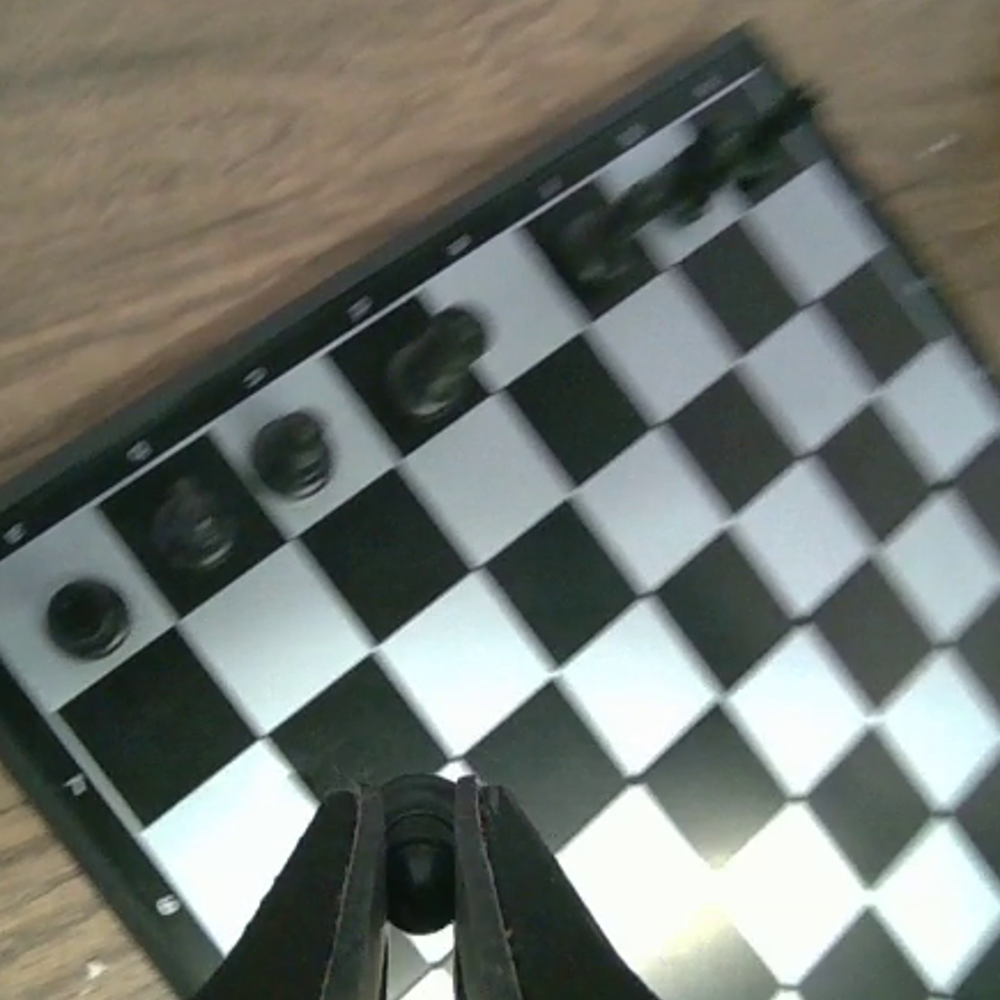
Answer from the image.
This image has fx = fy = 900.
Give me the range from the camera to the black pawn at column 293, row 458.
20.0cm.
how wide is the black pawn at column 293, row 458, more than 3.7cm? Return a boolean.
False
